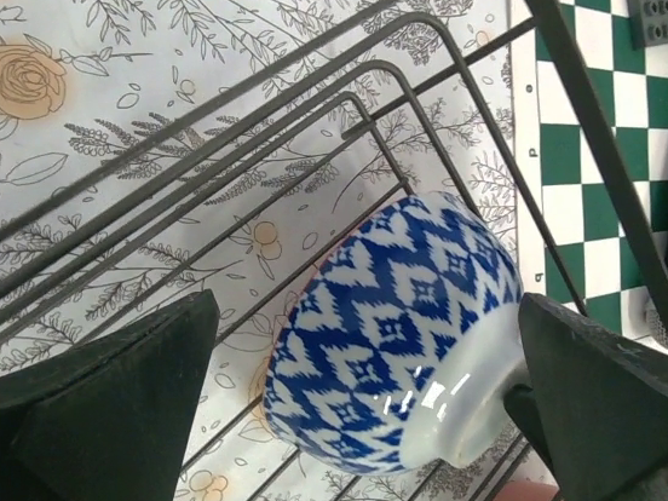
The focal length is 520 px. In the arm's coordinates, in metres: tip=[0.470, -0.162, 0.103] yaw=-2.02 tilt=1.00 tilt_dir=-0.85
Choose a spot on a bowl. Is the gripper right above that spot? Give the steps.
Bowl: pixel (389, 330)
Going straight down, the gripper lands at: (343, 300)
Offset right in the image: about 0.011 m
Offset up in the image: about -0.009 m
Image right, in the arm's axes = (cos(yaw), sin(yaw)) = (cos(-2.02), sin(-2.02)) = (-0.434, -0.901)
Image up, in the arm's axes = (-sin(yaw), cos(yaw)) = (0.901, -0.434)
Move = offset right * image right + offset up * image up = 0.011 * (-0.434, -0.901) + (-0.009) * (0.901, -0.434) = (-0.013, -0.006) m
New position = tip + move = (0.470, -0.162) + (-0.013, -0.006) = (0.457, -0.168) m
Distance to move = sqrt((-0.013)^2 + (-0.006)^2) = 0.014 m
Lined up (within 0.02 m)? 0.014 < 0.02, so yes
